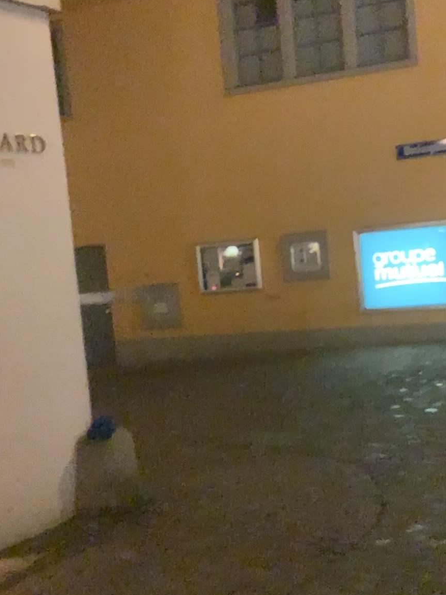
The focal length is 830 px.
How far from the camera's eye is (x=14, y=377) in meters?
4.79

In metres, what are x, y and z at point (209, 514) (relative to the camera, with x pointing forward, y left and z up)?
(4.84, 0.08, -1.25)

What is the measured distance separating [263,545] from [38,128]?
2.69 meters

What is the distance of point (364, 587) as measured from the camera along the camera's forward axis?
361cm

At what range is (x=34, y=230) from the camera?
491 cm

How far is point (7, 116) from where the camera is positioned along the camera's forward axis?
188 inches

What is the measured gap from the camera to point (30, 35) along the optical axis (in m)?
4.95

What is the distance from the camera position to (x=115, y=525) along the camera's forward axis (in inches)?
187

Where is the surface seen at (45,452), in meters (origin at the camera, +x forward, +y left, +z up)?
(4.92, 1.04, -0.90)

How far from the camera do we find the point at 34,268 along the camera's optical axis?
4916 millimetres

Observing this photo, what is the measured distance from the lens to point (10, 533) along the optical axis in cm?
468

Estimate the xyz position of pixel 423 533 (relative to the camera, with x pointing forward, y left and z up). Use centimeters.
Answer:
(417, -100, -118)

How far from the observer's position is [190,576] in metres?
3.98
